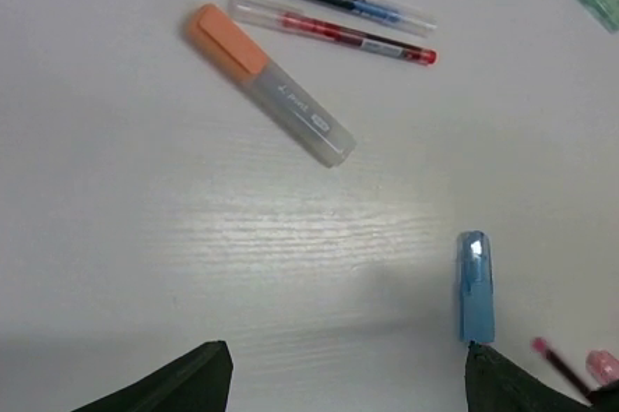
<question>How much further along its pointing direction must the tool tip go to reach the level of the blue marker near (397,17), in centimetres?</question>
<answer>29 cm</answer>
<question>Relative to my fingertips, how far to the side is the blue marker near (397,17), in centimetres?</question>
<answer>3 cm right</answer>
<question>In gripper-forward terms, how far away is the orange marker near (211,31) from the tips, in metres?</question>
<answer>0.22 m</answer>
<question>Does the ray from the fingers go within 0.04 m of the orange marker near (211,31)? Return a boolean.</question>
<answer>false</answer>
